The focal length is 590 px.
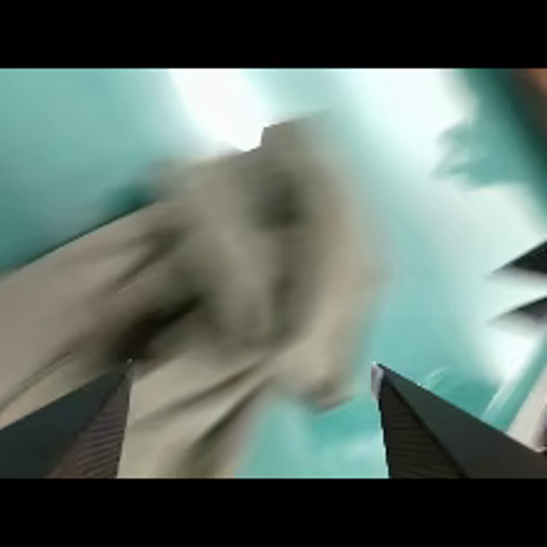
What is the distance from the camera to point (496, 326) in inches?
20.45

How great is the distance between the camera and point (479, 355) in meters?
0.505

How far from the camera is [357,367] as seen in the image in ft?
1.379

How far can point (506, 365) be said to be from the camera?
0.526 meters

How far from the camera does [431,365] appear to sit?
46.7 cm

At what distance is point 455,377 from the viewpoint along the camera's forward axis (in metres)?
0.485

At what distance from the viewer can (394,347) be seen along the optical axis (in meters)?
0.441

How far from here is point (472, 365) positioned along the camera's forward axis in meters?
0.498

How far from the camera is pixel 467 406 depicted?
494 millimetres
